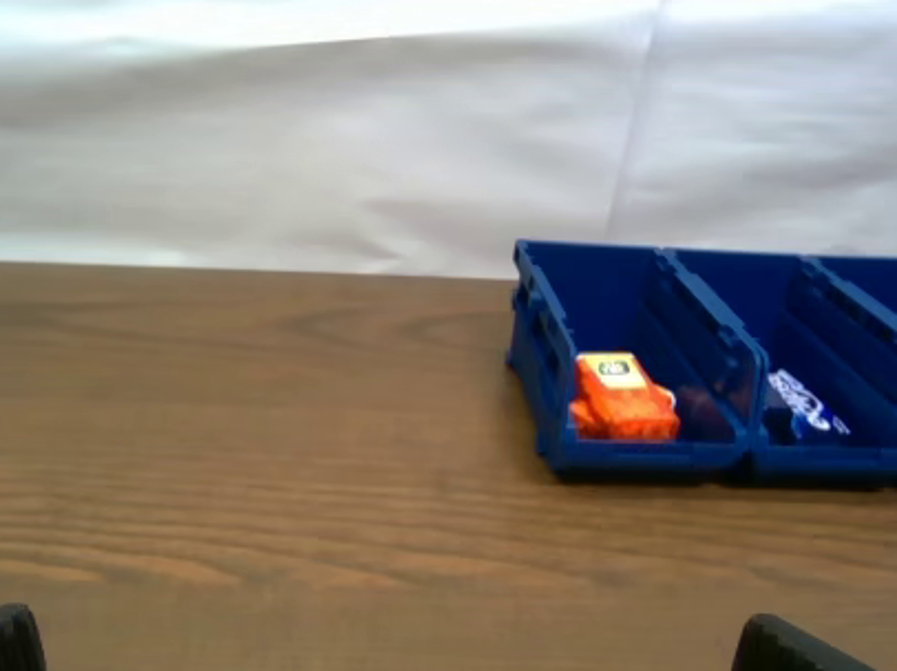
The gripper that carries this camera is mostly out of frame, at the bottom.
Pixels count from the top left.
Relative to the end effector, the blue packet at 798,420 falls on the right.
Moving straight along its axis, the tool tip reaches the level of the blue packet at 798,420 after 28.9 cm.
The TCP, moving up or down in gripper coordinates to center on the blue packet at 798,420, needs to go 11.6 cm down.
